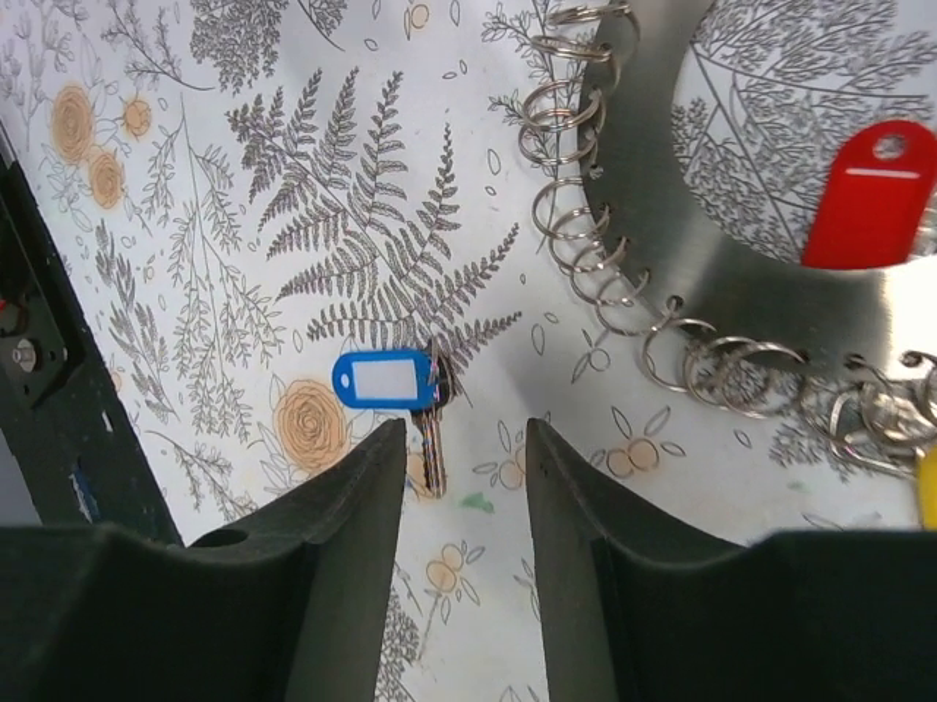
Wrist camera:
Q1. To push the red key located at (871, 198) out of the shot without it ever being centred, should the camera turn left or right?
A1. left

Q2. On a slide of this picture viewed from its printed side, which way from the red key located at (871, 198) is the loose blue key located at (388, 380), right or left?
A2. left

